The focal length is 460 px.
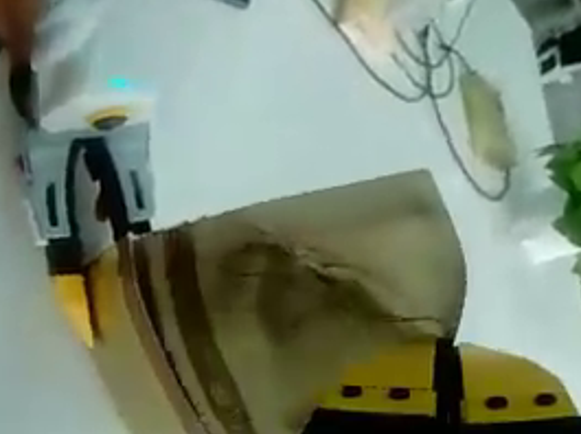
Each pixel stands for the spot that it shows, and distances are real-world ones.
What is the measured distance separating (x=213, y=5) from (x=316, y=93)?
171 millimetres

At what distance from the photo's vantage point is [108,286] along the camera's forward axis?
246 mm

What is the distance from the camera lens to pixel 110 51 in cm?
38.3

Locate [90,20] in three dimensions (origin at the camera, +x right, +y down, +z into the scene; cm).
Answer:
(-11.9, -9.5, 22.7)

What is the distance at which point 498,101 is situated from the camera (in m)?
0.907

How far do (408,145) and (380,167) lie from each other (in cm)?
9.6

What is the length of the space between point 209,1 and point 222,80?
0.097m

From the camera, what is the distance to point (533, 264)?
857mm

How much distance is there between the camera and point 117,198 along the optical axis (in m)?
0.308

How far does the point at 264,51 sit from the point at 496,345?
0.541 metres

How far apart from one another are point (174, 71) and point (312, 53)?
0.736 feet

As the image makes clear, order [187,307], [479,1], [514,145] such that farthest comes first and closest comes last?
1. [479,1]
2. [514,145]
3. [187,307]

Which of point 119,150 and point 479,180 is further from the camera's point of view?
point 479,180

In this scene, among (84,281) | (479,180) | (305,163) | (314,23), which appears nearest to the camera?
(84,281)

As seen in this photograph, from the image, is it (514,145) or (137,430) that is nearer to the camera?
(137,430)

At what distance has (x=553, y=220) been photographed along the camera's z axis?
0.760 meters

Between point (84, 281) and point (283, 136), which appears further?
point (283, 136)

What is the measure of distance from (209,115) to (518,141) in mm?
850

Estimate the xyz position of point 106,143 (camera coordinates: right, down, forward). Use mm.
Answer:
(-128, -41, 298)

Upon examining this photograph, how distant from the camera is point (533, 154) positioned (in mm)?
1059

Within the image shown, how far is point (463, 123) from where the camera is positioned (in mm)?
821

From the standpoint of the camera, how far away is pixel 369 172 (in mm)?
596

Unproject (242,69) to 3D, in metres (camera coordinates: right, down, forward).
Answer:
(-0.058, -0.155, 0.493)
